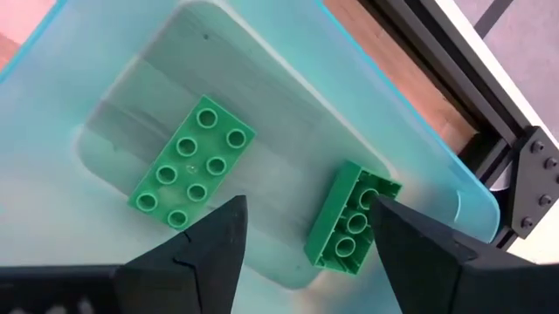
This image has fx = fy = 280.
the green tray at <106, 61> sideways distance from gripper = 9.7 cm left
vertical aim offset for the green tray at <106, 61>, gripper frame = 5.2 cm up
